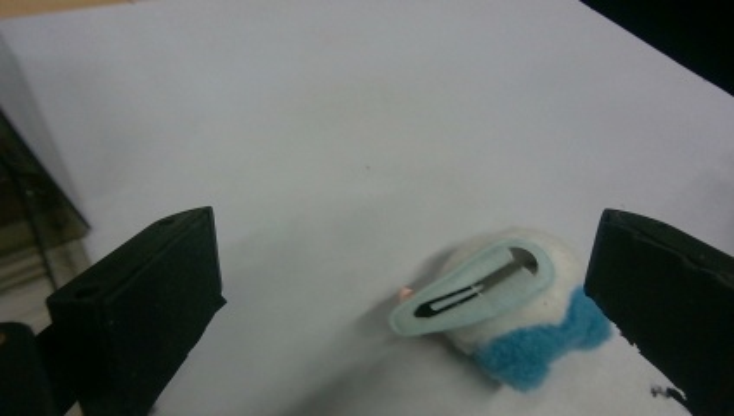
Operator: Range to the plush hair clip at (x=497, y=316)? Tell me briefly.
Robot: Somewhere near 13.3 cm.
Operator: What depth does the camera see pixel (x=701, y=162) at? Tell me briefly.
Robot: Roughly 26.4 cm from the viewpoint.
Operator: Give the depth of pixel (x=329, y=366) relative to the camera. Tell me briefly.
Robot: Depth: 14.0 cm.
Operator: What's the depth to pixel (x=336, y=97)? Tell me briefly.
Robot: About 22.9 cm.
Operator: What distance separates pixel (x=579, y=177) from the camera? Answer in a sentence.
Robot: The camera is 23.0 cm from pixel (x=579, y=177).
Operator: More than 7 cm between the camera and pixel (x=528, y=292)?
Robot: yes
